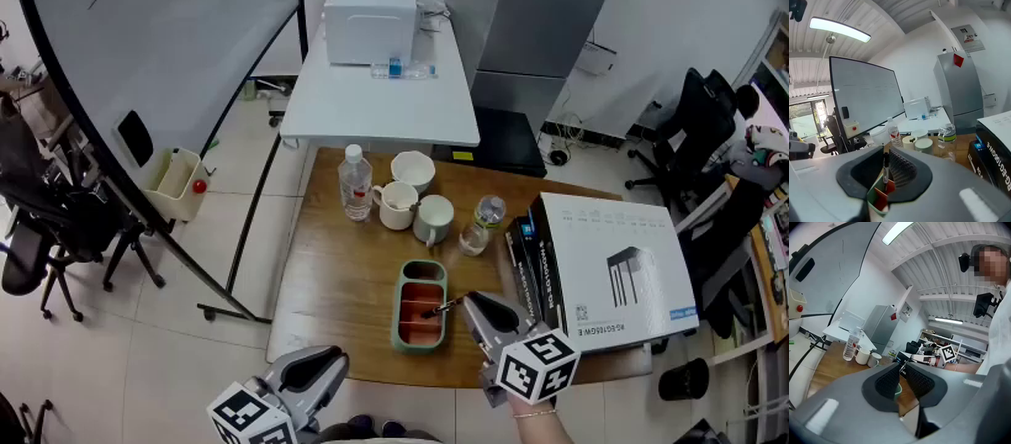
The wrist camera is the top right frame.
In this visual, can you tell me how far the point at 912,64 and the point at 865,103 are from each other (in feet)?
5.18

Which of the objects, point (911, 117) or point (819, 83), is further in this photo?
point (819, 83)

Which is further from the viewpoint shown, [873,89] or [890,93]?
[890,93]

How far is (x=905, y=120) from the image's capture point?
1.19 metres

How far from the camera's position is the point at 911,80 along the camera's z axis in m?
1.83

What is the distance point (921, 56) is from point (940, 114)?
147.8 cm

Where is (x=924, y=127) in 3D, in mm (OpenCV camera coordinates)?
(232, 154, 694)

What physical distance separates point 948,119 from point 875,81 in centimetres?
102.2

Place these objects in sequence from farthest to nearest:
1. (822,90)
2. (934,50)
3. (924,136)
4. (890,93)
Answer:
(822,90) → (934,50) → (890,93) → (924,136)

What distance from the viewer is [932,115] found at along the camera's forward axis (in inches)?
35.79

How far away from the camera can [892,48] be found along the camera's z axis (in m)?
1.86

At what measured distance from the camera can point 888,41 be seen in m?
1.82

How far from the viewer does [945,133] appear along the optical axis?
0.770ft

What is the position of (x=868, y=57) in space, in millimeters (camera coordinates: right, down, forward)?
(-1102, -2073, 2312)

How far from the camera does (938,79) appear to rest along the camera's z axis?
134.5cm

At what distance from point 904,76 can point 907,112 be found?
1230mm

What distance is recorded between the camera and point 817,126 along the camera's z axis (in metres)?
2.96

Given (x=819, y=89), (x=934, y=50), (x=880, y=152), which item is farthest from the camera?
(x=819, y=89)

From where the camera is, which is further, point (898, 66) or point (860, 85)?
point (898, 66)

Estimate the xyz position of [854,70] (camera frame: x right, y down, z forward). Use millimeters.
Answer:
(-533, -500, 732)

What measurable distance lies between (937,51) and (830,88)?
18.431 feet

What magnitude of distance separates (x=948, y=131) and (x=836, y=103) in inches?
31.64

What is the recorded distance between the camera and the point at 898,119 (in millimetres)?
2121
